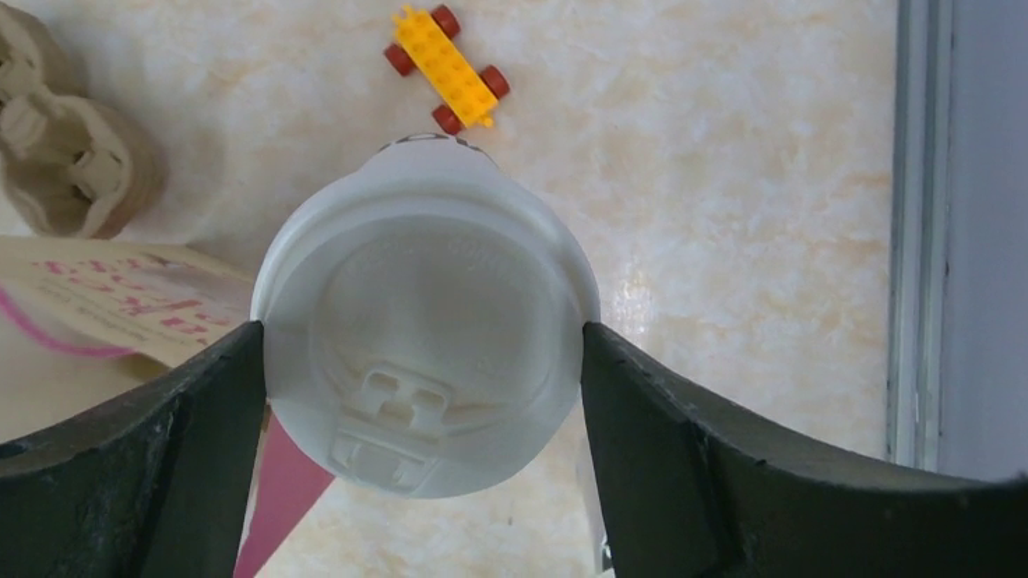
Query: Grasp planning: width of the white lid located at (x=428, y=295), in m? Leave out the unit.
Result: 0.08
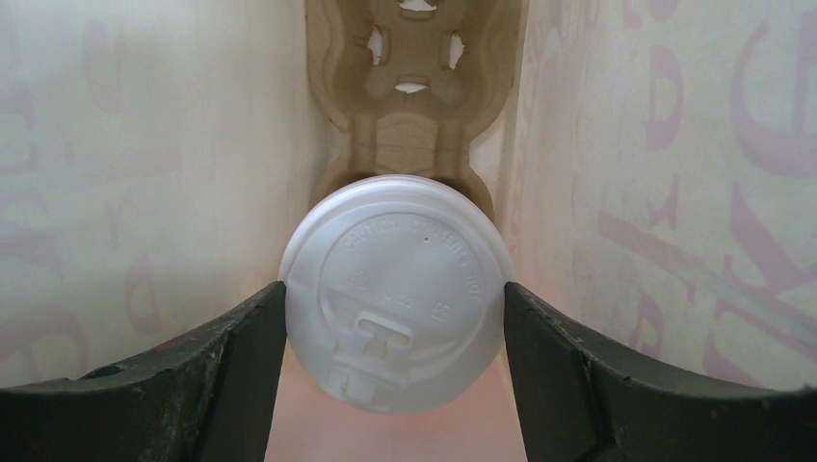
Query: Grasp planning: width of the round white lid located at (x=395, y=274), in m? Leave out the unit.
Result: 0.08
